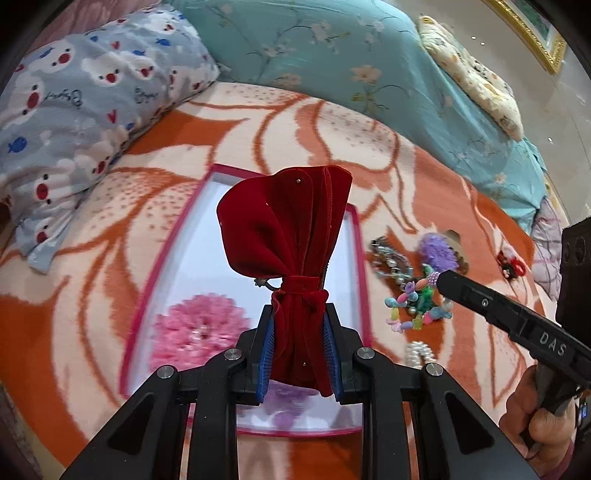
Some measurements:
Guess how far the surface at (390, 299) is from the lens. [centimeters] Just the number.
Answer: 30.9
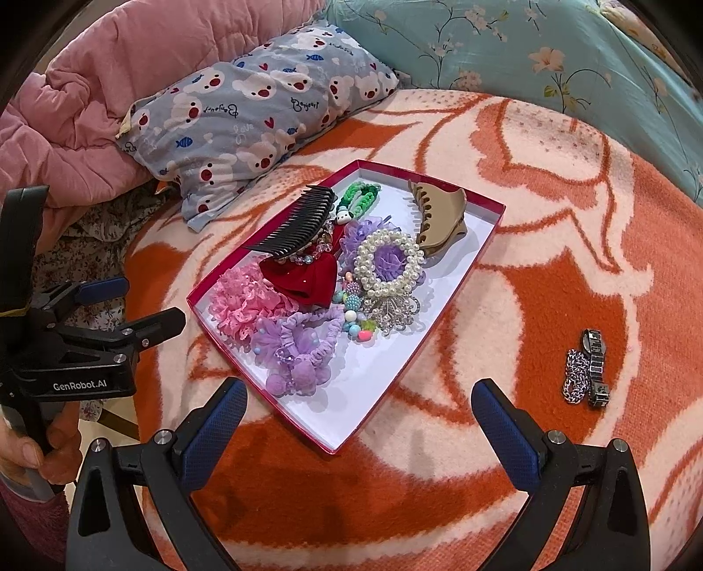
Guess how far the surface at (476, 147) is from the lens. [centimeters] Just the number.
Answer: 33.3
